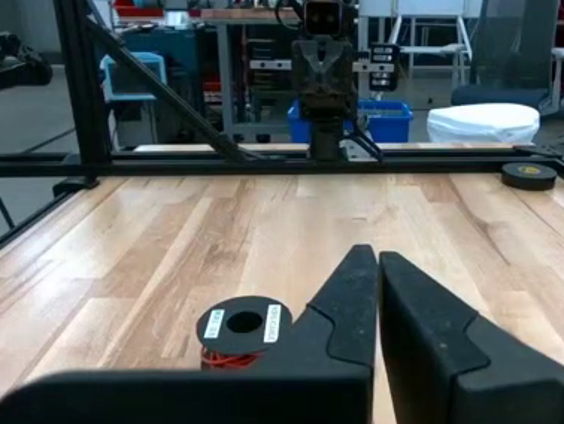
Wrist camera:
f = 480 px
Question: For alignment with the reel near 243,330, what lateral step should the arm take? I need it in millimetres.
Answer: Approximately 75 mm to the left.

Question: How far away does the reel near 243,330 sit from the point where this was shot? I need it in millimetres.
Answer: I'd estimate 348 mm.

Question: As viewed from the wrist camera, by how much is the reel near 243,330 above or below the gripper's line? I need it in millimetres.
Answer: Offset is 164 mm down.

